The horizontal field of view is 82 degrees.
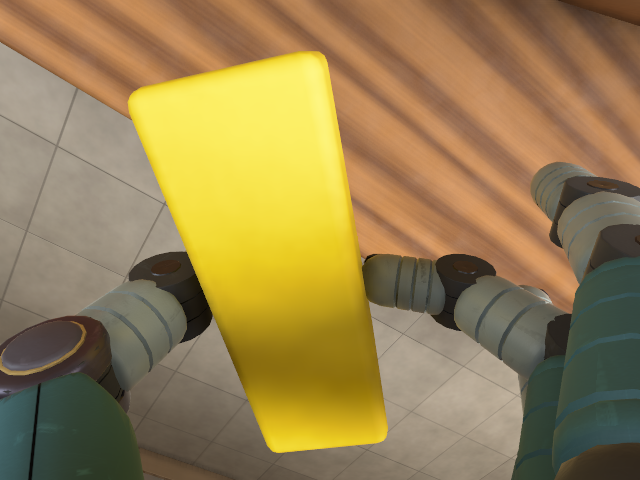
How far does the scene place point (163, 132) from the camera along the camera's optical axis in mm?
109

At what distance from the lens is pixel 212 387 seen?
1691 mm

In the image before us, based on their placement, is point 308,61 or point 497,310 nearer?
point 308,61

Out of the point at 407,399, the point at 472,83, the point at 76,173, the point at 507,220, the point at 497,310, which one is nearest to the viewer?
the point at 497,310

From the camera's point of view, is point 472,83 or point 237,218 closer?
point 237,218

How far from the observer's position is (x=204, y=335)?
154.6 centimetres

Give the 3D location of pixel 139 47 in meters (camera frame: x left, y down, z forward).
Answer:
(0.204, -0.217, 0.416)

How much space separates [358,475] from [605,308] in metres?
2.36

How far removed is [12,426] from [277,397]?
9.2 cm

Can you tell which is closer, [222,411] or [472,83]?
[472,83]

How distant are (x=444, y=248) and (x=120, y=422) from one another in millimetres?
509

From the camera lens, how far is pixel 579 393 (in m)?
0.07

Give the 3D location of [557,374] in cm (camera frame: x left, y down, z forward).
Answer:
(-7.2, 4.1, 11.1)

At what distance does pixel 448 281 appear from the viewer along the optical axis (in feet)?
0.52

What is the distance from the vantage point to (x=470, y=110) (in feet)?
1.50

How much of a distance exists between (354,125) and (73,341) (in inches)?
15.99

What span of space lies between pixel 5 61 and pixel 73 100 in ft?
0.63

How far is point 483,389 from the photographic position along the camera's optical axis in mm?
1750

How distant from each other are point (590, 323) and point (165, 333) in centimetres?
13.8

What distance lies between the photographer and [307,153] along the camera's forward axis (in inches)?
4.35

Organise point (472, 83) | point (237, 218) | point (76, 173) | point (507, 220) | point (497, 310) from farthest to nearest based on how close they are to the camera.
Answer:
point (76, 173)
point (507, 220)
point (472, 83)
point (497, 310)
point (237, 218)

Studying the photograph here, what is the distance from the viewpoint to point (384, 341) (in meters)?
1.59

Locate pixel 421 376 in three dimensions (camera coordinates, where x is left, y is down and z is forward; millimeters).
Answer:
(-468, 629, 1697)
